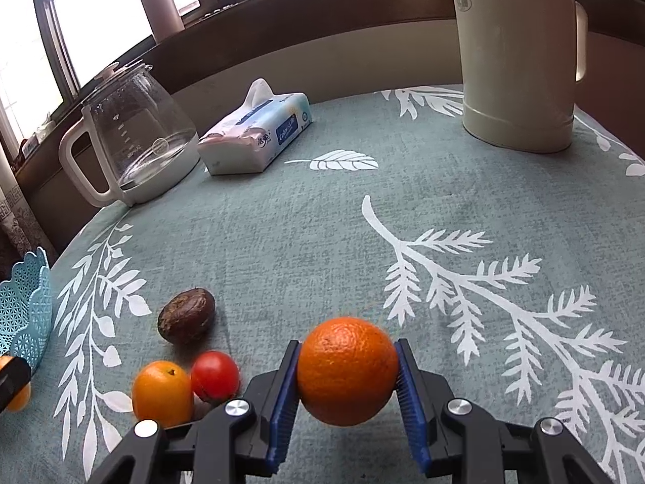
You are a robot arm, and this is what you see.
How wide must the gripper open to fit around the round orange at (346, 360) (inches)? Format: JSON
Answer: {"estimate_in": 1.3}
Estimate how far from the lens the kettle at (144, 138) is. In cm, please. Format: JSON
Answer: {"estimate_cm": 33.1}
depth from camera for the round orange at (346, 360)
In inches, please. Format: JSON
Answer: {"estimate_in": 3.7}
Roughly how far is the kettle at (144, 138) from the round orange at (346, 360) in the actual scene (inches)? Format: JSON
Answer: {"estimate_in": 16.5}
